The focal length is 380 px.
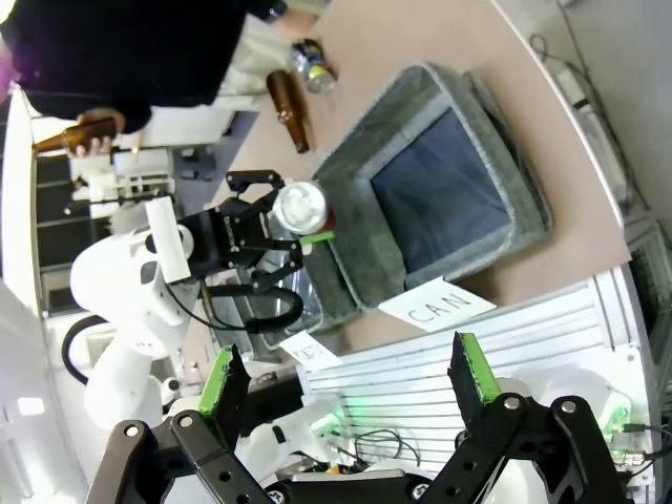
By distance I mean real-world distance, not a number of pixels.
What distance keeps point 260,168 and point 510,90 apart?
663 millimetres

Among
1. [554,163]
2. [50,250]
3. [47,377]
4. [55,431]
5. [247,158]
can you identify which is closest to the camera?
[554,163]

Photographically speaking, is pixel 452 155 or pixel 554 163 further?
pixel 452 155

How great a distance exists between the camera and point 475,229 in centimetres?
45.5

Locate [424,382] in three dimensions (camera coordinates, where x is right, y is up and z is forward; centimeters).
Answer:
(18.9, -26.0, 76.8)

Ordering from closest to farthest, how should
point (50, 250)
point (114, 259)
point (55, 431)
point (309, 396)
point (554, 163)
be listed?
point (554, 163)
point (114, 259)
point (309, 396)
point (55, 431)
point (50, 250)

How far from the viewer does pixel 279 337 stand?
0.85 m

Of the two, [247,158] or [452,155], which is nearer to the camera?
[452,155]

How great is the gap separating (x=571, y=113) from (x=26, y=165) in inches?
245.57

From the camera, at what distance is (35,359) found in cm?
365.0

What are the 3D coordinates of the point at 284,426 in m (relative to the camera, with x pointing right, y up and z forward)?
(-0.145, -0.477, 1.019)

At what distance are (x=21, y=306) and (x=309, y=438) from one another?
183.70 inches

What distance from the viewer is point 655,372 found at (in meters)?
0.39

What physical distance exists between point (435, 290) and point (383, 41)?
384 mm

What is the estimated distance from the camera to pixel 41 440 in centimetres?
285.6

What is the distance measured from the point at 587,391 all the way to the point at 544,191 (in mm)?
292

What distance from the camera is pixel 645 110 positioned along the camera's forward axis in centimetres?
74.0

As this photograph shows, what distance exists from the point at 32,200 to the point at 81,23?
540.3cm

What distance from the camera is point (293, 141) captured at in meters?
0.71

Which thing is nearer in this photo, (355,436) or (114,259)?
(114,259)

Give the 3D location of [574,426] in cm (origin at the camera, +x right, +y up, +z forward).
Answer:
(6.4, -4.5, 8.2)

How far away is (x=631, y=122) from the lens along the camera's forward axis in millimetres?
778

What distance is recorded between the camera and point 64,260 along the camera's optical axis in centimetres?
461.1
